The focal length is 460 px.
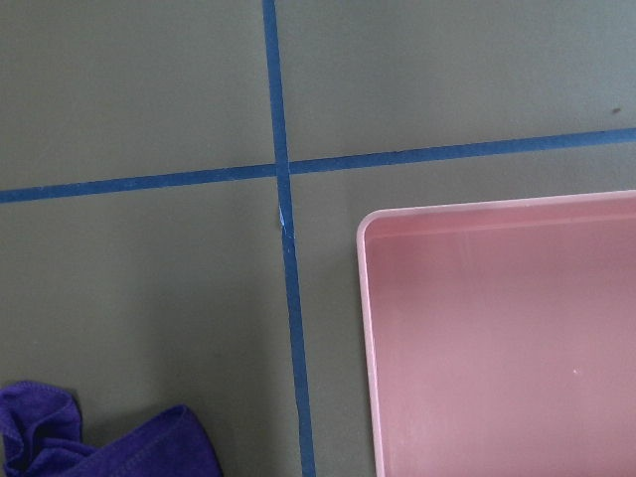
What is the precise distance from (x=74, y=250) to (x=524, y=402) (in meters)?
0.367

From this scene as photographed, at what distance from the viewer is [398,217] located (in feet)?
0.843

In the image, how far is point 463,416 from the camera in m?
0.347

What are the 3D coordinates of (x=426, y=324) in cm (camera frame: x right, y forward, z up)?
(8.2, 34.9, -6.6)

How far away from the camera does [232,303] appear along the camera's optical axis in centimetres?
35.8

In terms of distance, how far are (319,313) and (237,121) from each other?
16.4 centimetres

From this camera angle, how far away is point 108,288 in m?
0.362

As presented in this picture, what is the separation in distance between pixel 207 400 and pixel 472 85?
1.052 ft

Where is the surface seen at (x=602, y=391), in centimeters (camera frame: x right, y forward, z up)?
(21.3, 34.5, -11.6)

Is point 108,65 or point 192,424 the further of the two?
point 108,65

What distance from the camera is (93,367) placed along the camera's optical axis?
0.361 meters

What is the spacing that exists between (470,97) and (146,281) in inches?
11.47

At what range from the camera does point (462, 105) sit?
0.358m

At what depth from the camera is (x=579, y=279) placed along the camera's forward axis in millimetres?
348

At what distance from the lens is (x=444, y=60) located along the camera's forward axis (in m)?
0.359

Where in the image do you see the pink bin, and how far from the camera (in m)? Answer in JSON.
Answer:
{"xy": [369, 325], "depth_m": 0.250}
